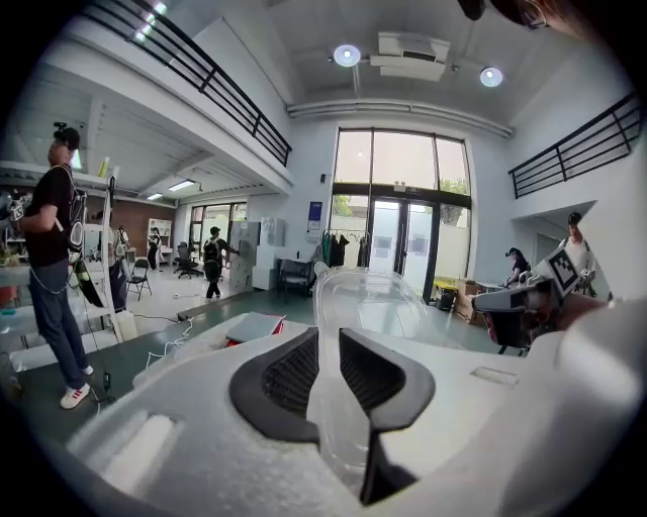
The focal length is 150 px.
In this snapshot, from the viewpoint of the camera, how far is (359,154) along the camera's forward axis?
3471 millimetres

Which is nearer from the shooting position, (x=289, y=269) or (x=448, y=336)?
(x=448, y=336)

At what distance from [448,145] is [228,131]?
5002 mm

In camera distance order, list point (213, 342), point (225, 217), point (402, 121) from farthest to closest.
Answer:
point (225, 217), point (402, 121), point (213, 342)

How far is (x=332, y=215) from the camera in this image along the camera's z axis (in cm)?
369.0

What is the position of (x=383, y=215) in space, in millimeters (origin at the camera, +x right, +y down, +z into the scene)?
(1359, -930, 3465)

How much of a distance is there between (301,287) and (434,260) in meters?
3.188

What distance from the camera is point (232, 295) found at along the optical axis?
3.027m

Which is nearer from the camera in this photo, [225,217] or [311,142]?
[311,142]

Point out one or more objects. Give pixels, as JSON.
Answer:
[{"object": "clear plastic lid", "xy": [366, 303]}]

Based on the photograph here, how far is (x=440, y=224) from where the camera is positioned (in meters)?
3.152

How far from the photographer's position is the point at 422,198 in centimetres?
317.8

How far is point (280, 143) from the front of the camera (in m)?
3.196

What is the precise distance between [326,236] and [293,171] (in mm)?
1983

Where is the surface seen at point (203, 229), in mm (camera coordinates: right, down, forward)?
(-4611, -921, 4758)

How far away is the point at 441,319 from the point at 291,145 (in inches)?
213.99

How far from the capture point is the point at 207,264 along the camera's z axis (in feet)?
9.209

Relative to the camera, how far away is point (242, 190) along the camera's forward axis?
12.820 feet
